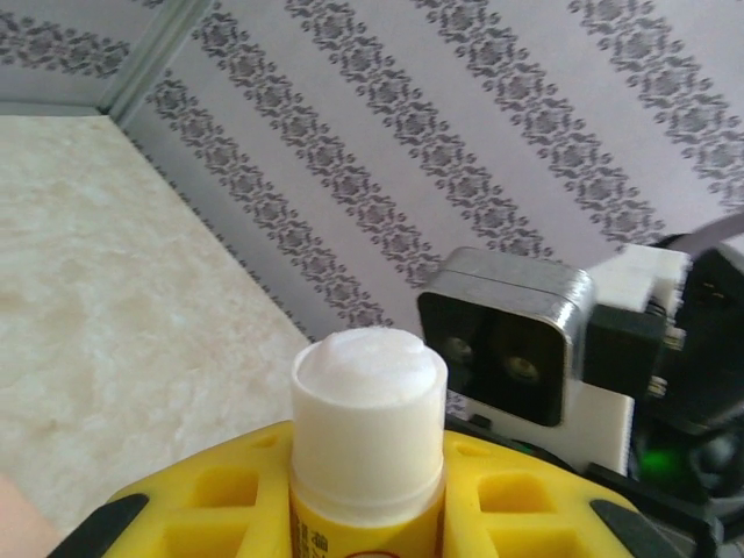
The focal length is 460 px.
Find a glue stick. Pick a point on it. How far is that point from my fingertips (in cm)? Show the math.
Where the fingertips would meet: pixel (368, 449), depth ≈ 9.4 cm
Glue stick: pixel (370, 384), depth ≈ 5.9 cm
Ahead = object depth - fingertip depth = 5.9 - 9.4 = -3.5 cm
Right of the fingertips ≈ 0.0 cm
Down from the fingertips ≈ -2.1 cm
Total distance = √(ahead² + right² + down²) = √((-3.5)² + 0.0² + (-2.1)²) = 4.1 cm
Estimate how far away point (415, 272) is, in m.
0.732
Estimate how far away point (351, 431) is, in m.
0.058
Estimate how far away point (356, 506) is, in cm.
6.0
